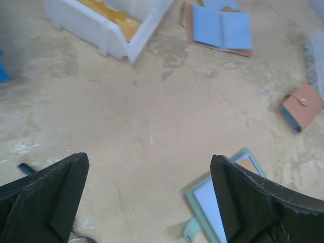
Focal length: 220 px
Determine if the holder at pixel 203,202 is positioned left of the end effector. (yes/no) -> No.
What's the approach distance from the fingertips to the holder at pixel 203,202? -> 2.1 in along the approach axis.
